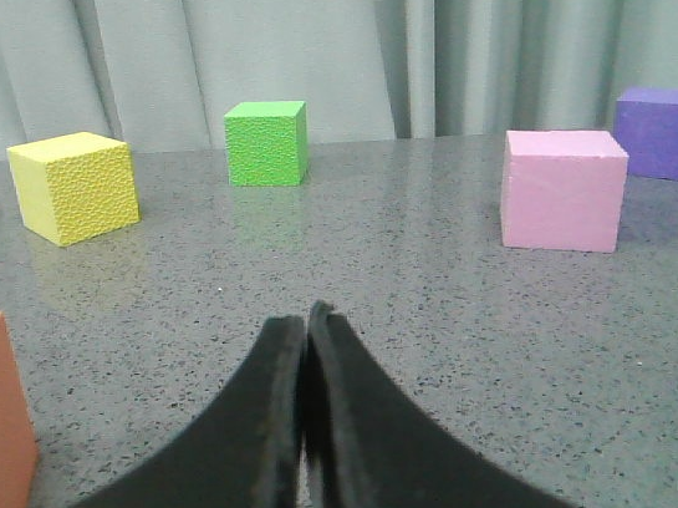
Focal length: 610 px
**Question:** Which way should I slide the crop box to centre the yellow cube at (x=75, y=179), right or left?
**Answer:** left

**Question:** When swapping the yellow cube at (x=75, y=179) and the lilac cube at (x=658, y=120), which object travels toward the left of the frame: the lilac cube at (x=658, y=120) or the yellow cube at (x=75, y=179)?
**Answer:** the lilac cube

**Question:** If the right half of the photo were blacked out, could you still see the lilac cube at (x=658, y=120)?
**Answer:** no

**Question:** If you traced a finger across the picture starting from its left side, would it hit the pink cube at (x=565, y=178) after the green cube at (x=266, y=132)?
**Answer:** yes

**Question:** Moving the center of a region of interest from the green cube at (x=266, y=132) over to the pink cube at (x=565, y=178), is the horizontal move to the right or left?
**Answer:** right

